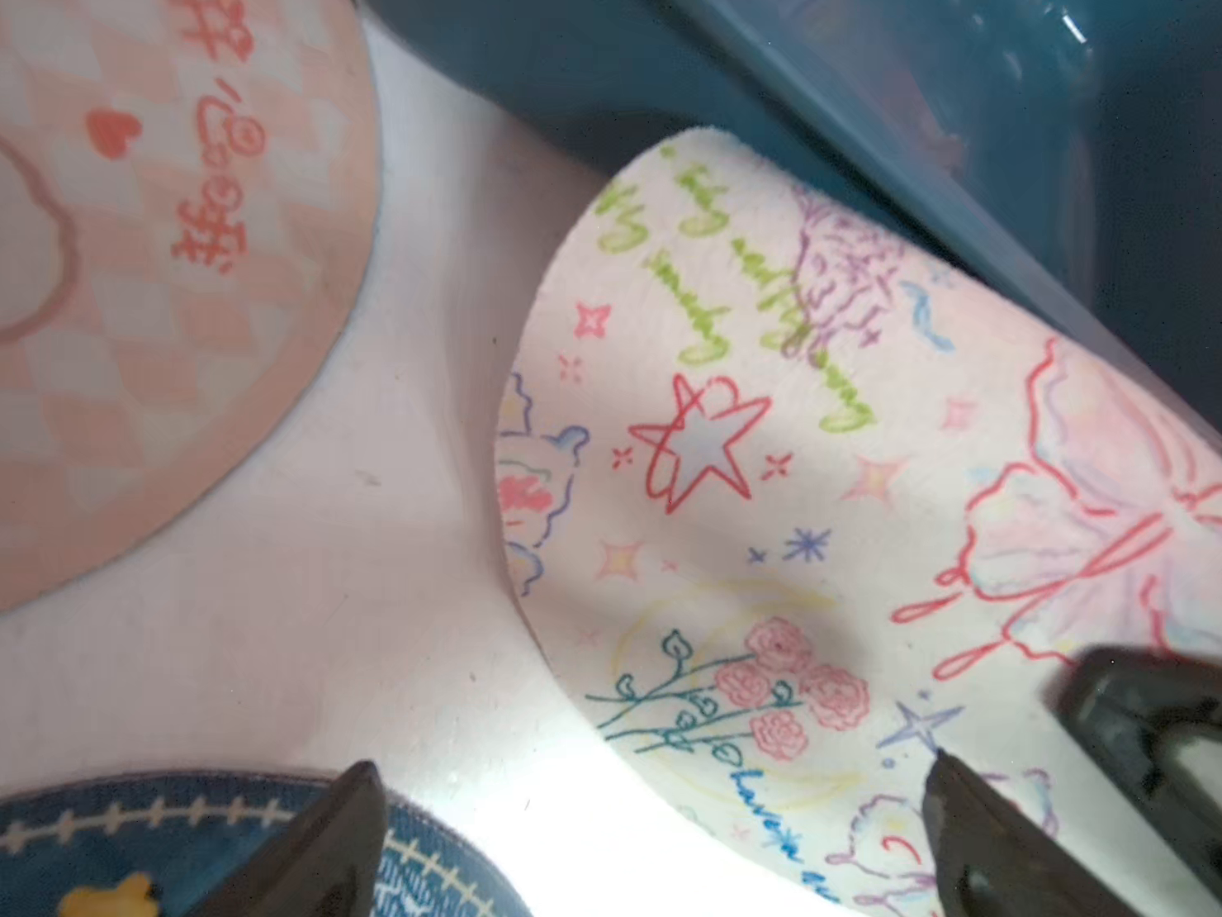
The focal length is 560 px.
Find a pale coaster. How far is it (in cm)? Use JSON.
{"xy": [797, 472], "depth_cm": 10.1}
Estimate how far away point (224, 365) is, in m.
0.10
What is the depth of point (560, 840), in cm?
13.1
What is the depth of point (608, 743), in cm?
13.5
